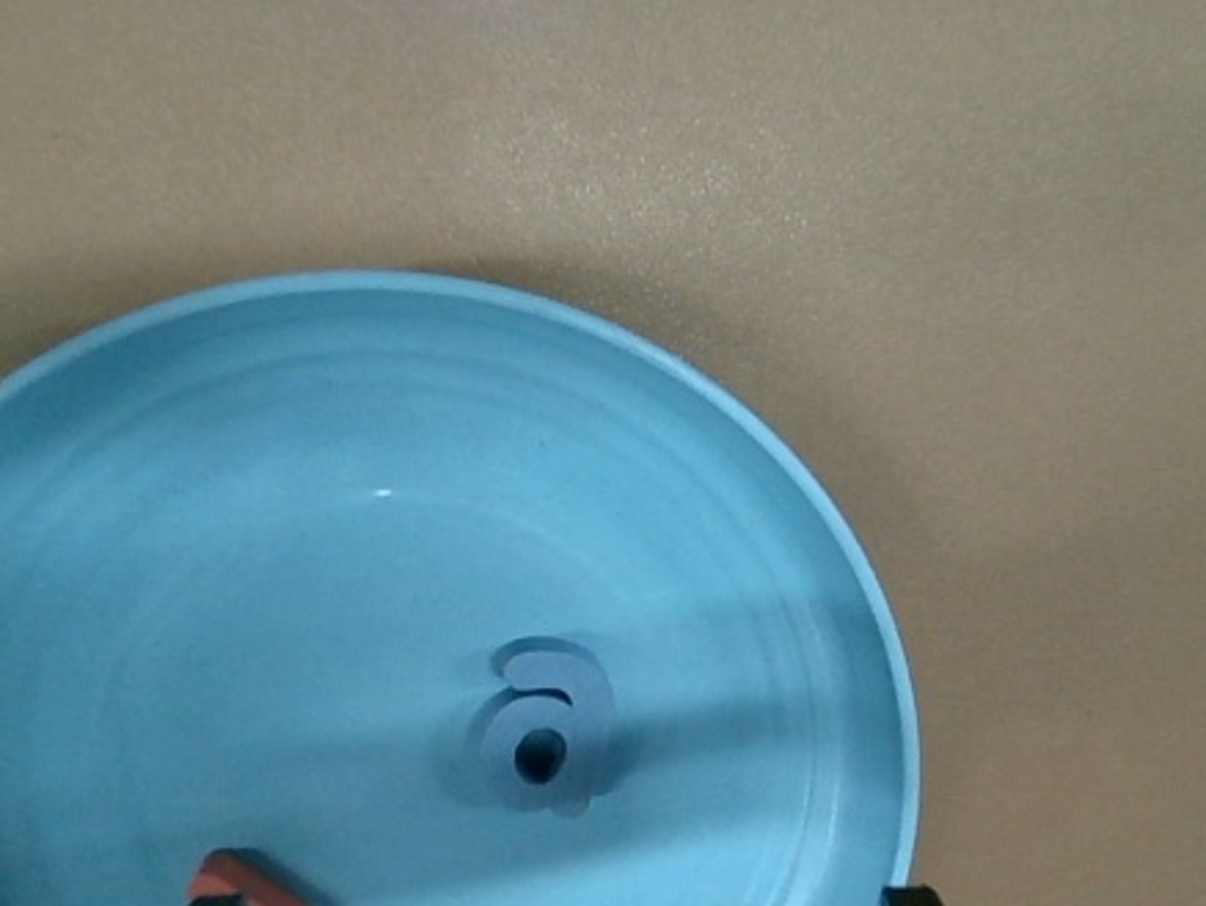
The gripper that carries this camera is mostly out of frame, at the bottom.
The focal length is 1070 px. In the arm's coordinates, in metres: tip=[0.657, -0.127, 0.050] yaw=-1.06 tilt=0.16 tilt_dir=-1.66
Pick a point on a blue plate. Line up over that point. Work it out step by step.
Blue plate: pixel (166, 571)
Spot straight below the gripper: (550, 780)
Error right in the image ≈ -0.069 m
Error up in the image ≈ 0.043 m
Image right, in the arm's axes = (cos(yaw), sin(yaw)) = (cos(-1.06), sin(-1.06)) = (0.489, -0.872)
Image up, in the arm's axes = (-sin(yaw), cos(yaw)) = (0.872, 0.489)
Move = error right · image right + error up · image up = -0.069 · (0.489, -0.872) + 0.043 · (0.872, 0.489) = (0.004, 0.081) m
Goal = tip + move = (0.657, -0.127) + (0.004, 0.081) = (0.661, -0.046) m
Distance to move = √(0.004² + 0.081²) = 0.081 m
Lined up to begin with (within 0.02 m)? 0.081 ≥ 0.02, so no
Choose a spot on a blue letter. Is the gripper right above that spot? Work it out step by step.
Blue letter: pixel (549, 733)
Spot straight below the gripper: (550, 780)
Error right in the image ≈ 0.000 m
Error up in the image ≈ 0.008 m
Image right, in the arm's axes = (cos(yaw), sin(yaw)) = (cos(-1.06), sin(-1.06)) = (0.489, -0.872)
Image up, in the arm's axes = (-sin(yaw), cos(yaw)) = (0.872, 0.489)
Move = error right · image right + error up · image up = 0.000 · (0.489, -0.872) + 0.008 · (0.872, 0.489) = (0.007, 0.004) m
Goal = tip + move = (0.657, -0.127) + (0.007, 0.004) = (0.664, -0.123) m
Distance to move = √(0.007² + 0.004²) = 0.008 m
Lined up (within 0.02 m)? 0.008 < 0.02, so yes
